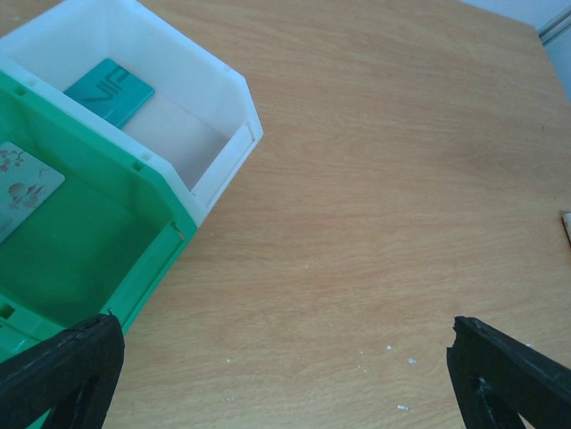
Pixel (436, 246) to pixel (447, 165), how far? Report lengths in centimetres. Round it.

13

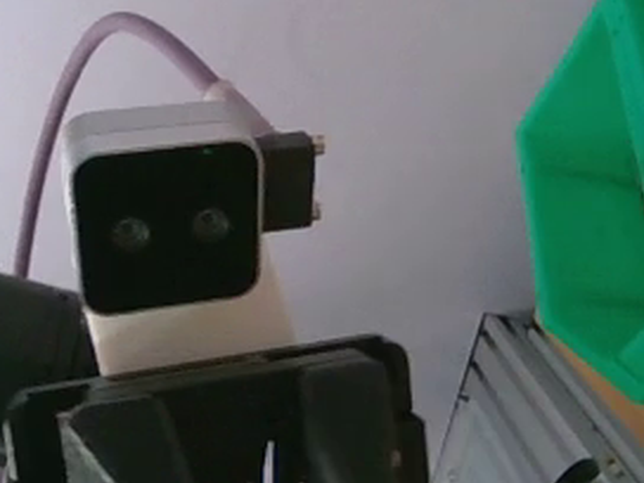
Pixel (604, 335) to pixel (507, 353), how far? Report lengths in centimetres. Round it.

24

